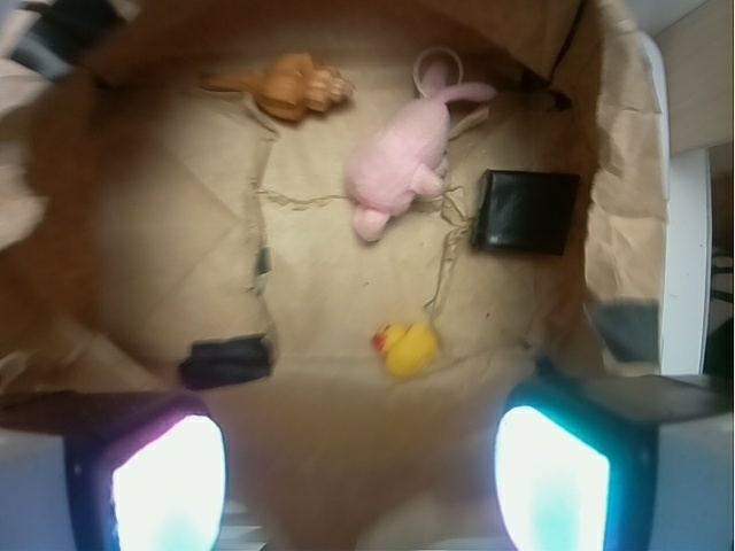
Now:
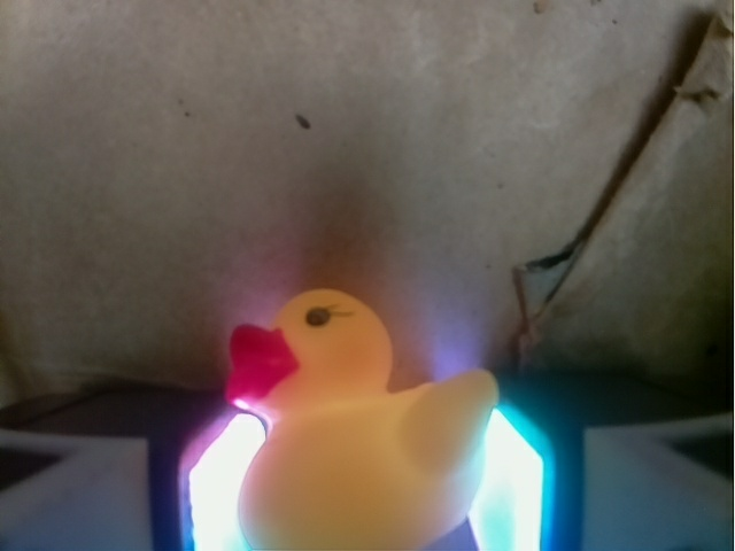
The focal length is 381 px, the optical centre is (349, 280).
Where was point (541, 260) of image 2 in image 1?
[429, 302]
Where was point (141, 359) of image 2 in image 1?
[334, 350]
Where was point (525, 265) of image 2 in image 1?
[425, 304]
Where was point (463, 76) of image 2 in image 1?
[397, 267]
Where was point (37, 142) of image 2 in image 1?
[309, 299]
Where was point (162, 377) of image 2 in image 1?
[340, 354]
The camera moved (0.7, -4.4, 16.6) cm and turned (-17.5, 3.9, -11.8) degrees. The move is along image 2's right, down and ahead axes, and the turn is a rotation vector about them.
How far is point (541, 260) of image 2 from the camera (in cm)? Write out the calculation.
Same point in image 1: (429, 302)
Lens distortion: small
With the camera's turn undone = (429, 302) rotated by (17.5, -3.9, 11.8) degrees = (410, 199)
Parallax in x = 410 − 541 = -131 px
Pixels from centre = 410 − 349 = 61 px
Depth = (focal length × move right − pixels from centre × move ahead) ÷ parallax = (381 × 0.7 − 61 × 16.6) ÷ (-131) = (266.7 − 1012.6) ÷ (-131) = -745.9 ÷ (-131) = 5.7 cm
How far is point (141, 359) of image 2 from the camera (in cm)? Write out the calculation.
Same point in image 1: (334, 350)
Lens distortion: small
With the camera's turn undone = (334, 350) rotated by (17.5, -3.9, 11.8) degrees = (306, 226)
Parallax in x = 306 − 141 = 165 px
Pixels from centre = 306 − 349 = -43 px
Depth = (focal length × move right − pixels from centre × move ahead) ÷ parallax = (381 × 0.7 − (-43) × 16.6) ÷ 165 = (266.7 − (-713.8)) ÷ 165 = 980.5 ÷ 165 = 5.9 cm
